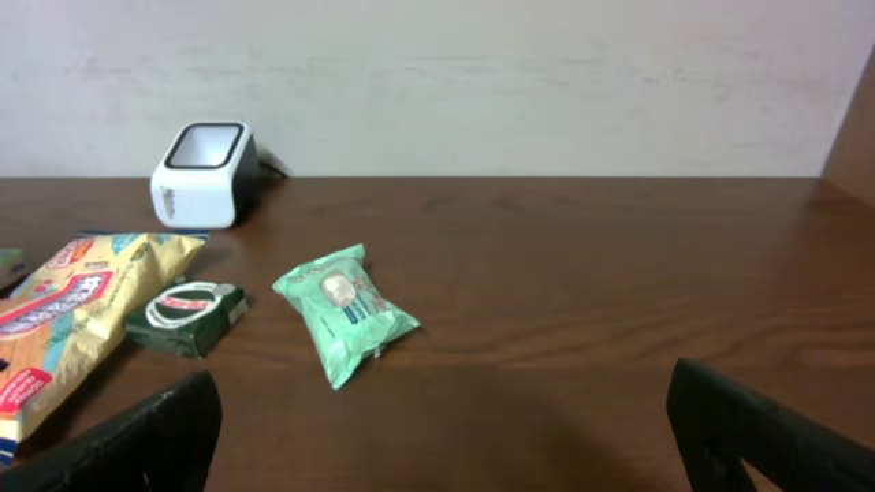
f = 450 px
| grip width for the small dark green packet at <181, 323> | 7.1 centimetres |
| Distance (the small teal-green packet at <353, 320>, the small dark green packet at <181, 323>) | 12.9 centimetres |
